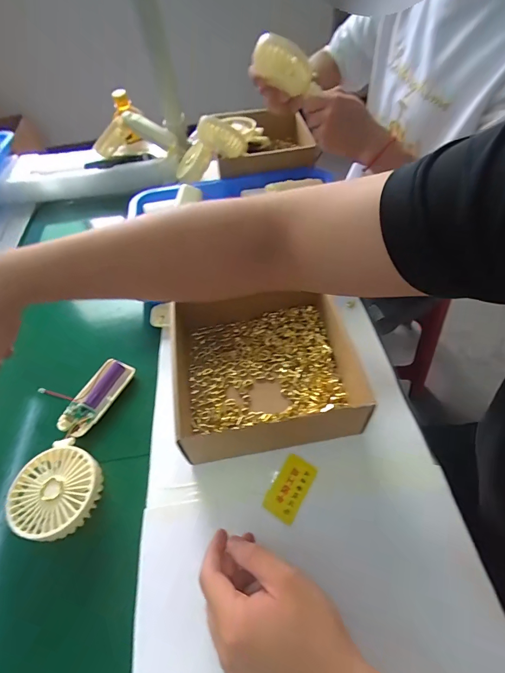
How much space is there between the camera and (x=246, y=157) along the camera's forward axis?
0.681m

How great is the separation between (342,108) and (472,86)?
0.559 ft

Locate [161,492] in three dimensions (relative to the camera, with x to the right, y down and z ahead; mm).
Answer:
(-97, 167, 376)

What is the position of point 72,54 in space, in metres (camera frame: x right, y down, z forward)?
(-0.545, -0.853, 1.067)

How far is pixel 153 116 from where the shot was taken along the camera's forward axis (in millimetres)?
1162

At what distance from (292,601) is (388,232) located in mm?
271

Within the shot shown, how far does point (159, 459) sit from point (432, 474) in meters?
0.300

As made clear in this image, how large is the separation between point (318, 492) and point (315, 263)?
254 millimetres

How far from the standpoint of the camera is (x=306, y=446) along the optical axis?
1.315 feet

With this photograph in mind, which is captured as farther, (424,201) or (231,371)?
(231,371)

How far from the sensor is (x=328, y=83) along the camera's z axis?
812 millimetres

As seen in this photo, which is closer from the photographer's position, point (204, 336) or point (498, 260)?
point (498, 260)

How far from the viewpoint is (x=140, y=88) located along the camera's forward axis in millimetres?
1074

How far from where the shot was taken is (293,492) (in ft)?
1.197

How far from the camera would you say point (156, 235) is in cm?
30.7

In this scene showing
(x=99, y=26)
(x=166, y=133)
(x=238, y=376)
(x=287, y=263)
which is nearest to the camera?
(x=287, y=263)

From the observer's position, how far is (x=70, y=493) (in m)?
0.360

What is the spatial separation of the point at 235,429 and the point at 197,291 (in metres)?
0.168

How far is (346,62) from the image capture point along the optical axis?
2.417 feet

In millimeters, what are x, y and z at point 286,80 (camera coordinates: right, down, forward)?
(53, -392, 539)

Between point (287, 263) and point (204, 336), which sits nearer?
point (287, 263)

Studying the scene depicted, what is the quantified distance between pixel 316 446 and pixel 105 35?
120.0 centimetres

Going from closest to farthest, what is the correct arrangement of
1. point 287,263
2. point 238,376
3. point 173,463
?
point 287,263 < point 173,463 < point 238,376
